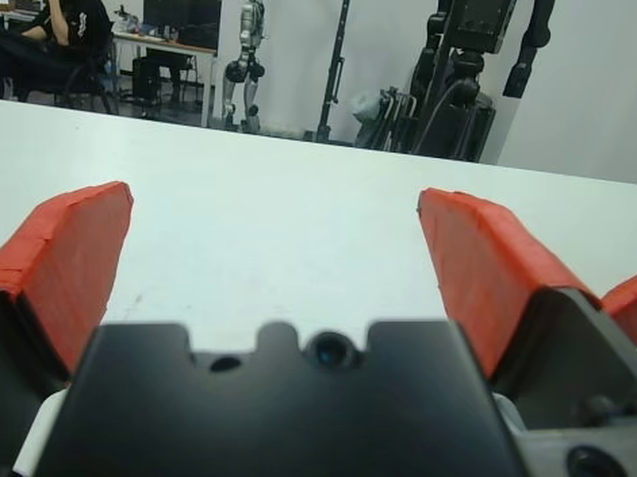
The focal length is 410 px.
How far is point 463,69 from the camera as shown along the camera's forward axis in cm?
163.3

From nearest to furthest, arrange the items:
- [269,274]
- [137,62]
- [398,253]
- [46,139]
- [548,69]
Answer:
[269,274] → [398,253] → [46,139] → [548,69] → [137,62]

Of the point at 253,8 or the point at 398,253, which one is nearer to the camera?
the point at 398,253

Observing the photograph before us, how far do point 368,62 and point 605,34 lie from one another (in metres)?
1.275

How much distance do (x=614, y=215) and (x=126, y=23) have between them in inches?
137.96

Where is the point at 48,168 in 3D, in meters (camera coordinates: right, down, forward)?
(-0.290, -0.076, 0.410)

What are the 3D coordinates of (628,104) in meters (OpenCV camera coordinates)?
(1.760, -0.765, 2.474)

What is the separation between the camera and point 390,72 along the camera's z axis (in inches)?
106.50

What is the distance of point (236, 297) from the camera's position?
26.1 centimetres

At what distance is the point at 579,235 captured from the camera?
520 millimetres

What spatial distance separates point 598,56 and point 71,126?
2.742 meters

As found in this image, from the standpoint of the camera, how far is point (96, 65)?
7.205 feet

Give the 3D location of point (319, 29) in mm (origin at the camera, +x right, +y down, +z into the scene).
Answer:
(7, -1295, 2510)

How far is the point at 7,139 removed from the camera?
0.467 m

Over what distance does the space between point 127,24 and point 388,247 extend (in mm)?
3521

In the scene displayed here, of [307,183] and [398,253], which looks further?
[307,183]

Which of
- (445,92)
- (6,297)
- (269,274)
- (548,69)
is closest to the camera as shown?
(6,297)

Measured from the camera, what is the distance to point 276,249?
1.107 feet

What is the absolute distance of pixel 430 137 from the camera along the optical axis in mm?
1794

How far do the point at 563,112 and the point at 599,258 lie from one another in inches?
95.74

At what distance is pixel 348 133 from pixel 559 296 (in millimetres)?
2758

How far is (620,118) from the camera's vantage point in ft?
8.212

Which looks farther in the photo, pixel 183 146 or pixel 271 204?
pixel 183 146
